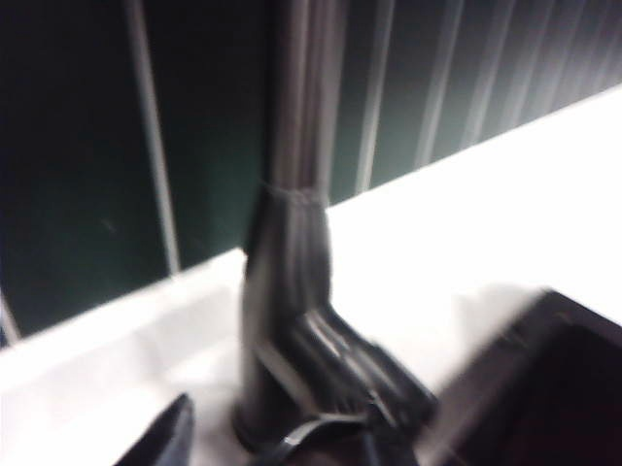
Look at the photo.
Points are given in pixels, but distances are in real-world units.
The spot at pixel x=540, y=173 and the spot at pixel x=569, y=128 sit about 73 mm from each other.
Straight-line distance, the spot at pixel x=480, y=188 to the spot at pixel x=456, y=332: 193 mm.
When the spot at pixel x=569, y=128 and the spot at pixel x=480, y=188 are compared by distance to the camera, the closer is the spot at pixel x=480, y=188.
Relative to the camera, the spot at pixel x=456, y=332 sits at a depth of 310 mm.
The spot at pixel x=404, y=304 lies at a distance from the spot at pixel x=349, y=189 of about 96 mm.
